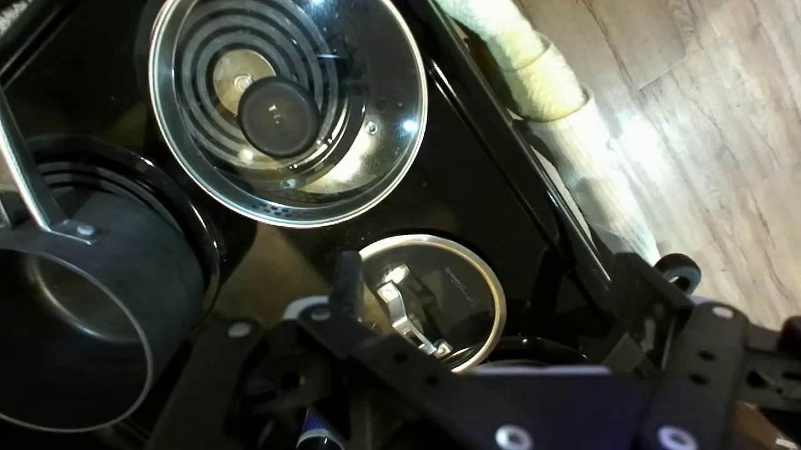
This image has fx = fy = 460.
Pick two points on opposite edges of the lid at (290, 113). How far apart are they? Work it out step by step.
Actual size ≈ 20.4 cm
Edge pixels: (156, 113), (426, 113)
Size in pixels = 426 − 156 = 270 px
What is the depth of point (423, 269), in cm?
44.9
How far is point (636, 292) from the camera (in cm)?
14.4
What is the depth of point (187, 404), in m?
0.085
